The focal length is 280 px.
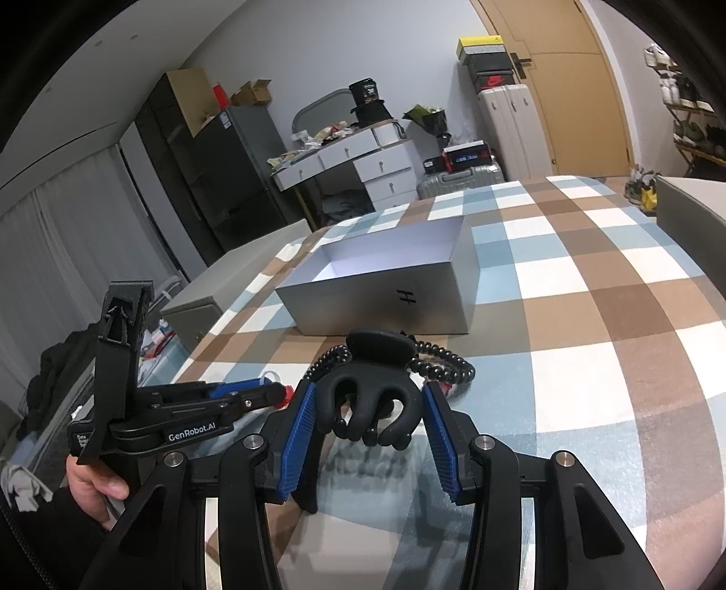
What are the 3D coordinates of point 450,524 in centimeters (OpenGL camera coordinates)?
(3.9, -10.4, -10.6)

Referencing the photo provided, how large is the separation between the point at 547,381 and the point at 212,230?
9.380 feet

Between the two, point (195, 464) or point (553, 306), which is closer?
point (195, 464)

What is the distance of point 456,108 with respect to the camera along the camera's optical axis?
152.3 centimetres

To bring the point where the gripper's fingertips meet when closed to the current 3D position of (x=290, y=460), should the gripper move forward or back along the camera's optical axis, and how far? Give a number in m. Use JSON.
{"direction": "back", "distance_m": 0.056}

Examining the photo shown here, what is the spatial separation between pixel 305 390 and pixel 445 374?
8.2cm

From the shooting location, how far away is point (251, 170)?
5.736 feet

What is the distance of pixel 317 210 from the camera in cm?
216.9

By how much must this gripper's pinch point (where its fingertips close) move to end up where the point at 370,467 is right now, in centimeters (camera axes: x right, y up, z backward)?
(-0.2, -5.6, -2.3)

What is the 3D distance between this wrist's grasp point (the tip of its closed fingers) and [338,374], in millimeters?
21

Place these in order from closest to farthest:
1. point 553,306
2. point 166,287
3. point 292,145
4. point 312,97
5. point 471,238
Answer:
point 553,306
point 471,238
point 166,287
point 312,97
point 292,145

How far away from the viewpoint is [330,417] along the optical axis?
0.336ft

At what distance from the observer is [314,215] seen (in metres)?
2.132

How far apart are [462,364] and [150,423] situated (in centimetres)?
20.2

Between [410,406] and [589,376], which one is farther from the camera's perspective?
[589,376]

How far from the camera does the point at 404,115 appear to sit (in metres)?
1.513

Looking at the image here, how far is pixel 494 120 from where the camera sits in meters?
1.129

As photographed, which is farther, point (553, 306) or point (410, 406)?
point (553, 306)

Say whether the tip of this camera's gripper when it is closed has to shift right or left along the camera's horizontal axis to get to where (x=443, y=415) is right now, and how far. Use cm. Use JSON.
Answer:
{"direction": "right", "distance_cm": 2.4}

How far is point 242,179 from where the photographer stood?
182.1cm

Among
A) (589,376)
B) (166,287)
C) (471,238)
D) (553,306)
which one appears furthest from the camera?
(166,287)

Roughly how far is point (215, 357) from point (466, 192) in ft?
1.875

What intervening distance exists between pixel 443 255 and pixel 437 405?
0.704ft

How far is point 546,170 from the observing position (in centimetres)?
121.0

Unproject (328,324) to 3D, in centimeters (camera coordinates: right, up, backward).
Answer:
(-4.2, -0.9, -27.6)

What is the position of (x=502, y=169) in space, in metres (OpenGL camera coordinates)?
(0.776, 0.860, -1.356)

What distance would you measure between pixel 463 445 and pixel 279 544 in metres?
0.138
